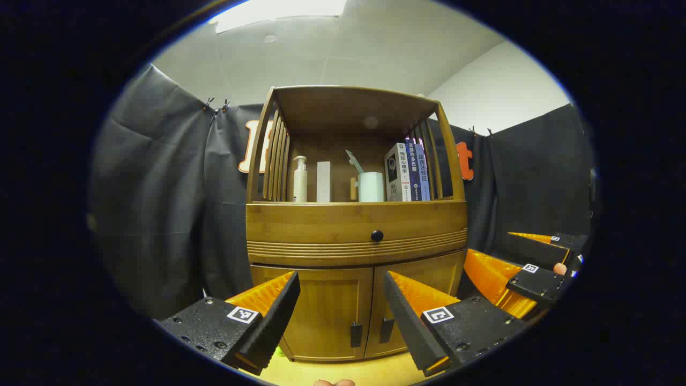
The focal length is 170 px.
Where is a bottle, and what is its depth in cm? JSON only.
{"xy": [301, 170], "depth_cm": 58.2}
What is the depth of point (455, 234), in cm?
34.8
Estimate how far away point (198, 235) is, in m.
0.563
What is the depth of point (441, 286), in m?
0.338
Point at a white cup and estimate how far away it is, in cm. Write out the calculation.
Pixel: (370, 180)
Opposite edges: (357, 187), (383, 187)
Size in the image = 383 − 357 = 26 px
Physical size ≈ 7.8 cm
Depth = focal length × physical size / size in the image = 170 × 7.8 / 26 = 51.0 cm
